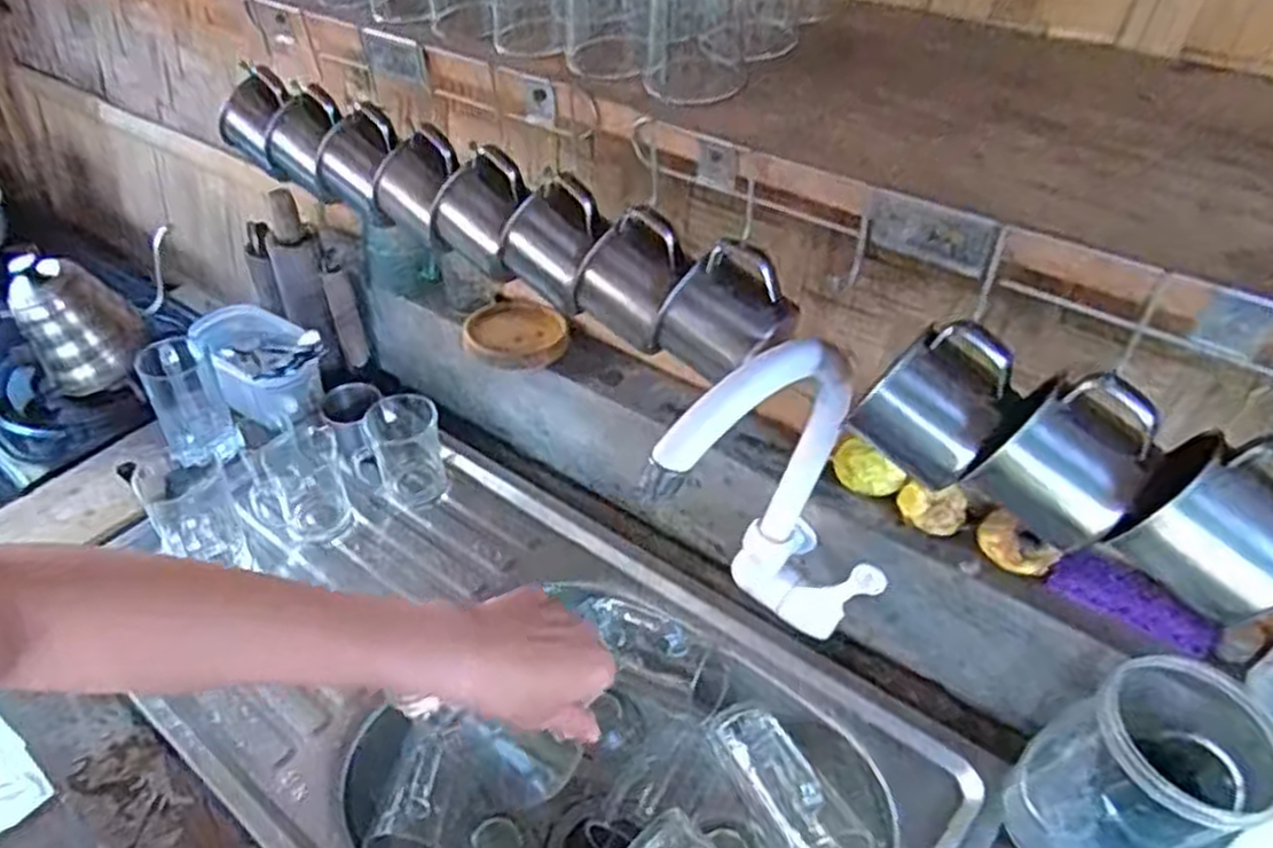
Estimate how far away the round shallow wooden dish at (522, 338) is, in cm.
86.3
